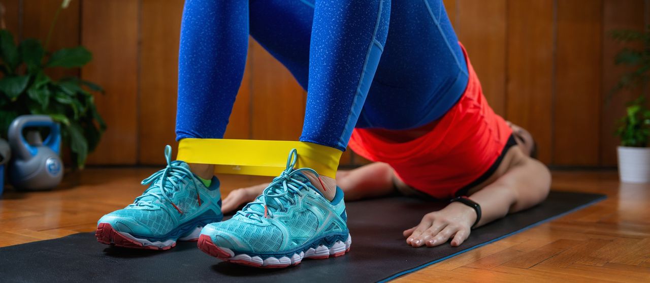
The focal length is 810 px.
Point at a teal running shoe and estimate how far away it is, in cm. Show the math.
Location: (281, 225)
Endpoints: (198, 246), (344, 208)
Apparent size = √((344 - 198)² + (246 - 208)²) = 151 px
True size ≈ 22.1 cm
Distance from the camera = focal length · true size / apparent size = 810 · 22.1 / 151 = 118.5 cm
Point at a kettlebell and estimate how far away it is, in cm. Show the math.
Location: (34, 154)
Endpoints: (32, 115), (37, 190)
Apparent size = √((37 - 32)² + (190 - 115)²) = 75 px
True size ≈ 22.6 cm
Distance from the camera = focal length · true size / apparent size = 810 · 22.6 / 75 = 244.1 cm
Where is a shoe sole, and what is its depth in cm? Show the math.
Location: (272, 260)
Endpoints: (201, 250), (349, 250)
Apparent size = 349 - 201 = 148 px
True size ≈ 21.3 cm
Distance from the camera = focal length · true size / apparent size = 810 · 21.3 / 148 = 116.6 cm
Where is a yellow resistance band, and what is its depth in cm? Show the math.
Location: (257, 155)
Endpoints: (178, 151), (338, 159)
Apparent size = √((338 - 178)² + (159 - 151)²) = 160 px
True size ≈ 25.1 cm
Distance from the camera = focal length · true size / apparent size = 810 · 25.1 / 160 = 127.1 cm
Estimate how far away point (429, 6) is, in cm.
137.9
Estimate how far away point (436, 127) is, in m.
1.65
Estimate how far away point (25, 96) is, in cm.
271.3
